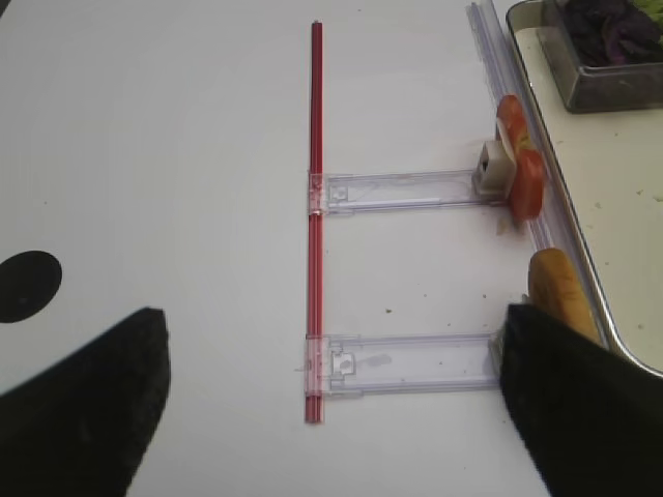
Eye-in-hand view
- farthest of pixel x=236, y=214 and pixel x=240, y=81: Pixel x=240, y=81.
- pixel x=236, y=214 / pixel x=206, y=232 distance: 26 millimeters.
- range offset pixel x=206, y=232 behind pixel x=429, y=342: 54 millimeters.
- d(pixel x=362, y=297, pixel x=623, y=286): 171 millimeters.
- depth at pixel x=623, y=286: 337 millimeters.
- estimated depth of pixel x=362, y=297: 346 millimeters.
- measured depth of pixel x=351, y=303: 344 millimeters.
